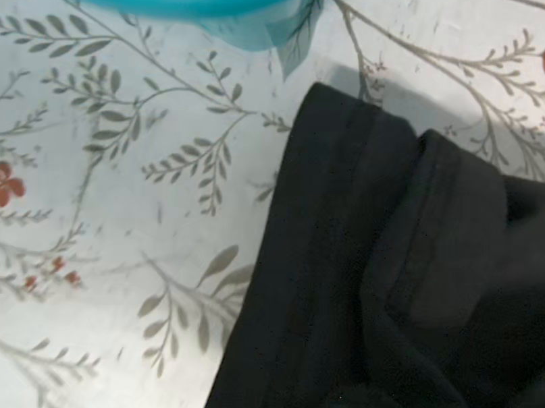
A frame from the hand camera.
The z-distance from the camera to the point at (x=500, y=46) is 15.7 centimetres.
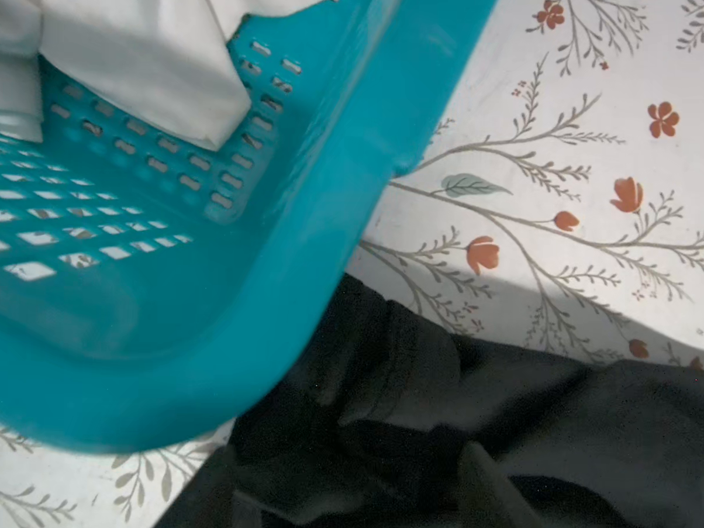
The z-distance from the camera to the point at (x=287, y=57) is 16.6 centimetres.
